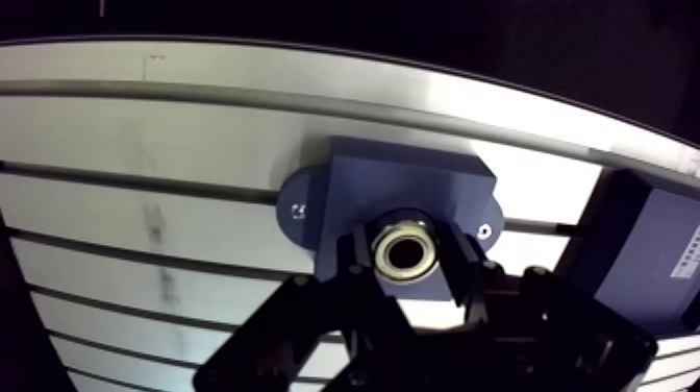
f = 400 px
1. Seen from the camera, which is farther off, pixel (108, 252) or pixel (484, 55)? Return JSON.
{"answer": "pixel (108, 252)"}
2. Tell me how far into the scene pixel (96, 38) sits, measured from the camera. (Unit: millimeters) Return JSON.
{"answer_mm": 157}
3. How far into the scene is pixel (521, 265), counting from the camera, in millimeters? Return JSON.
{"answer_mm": 226}
